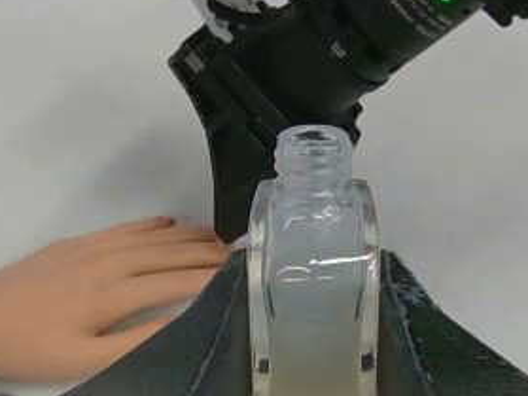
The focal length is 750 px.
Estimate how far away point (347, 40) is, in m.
0.342
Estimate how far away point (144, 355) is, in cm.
9.4
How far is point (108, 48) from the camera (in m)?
0.582
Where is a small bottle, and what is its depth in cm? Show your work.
Position in the image: (311, 254)
Opposite edges: (248, 276), (377, 276)
Apparent span = 377 - 248 = 129 px
True span: about 2.3 cm
Distance = focal length * true span / apparent span = 750 * 2.3 / 129 = 13.4 cm
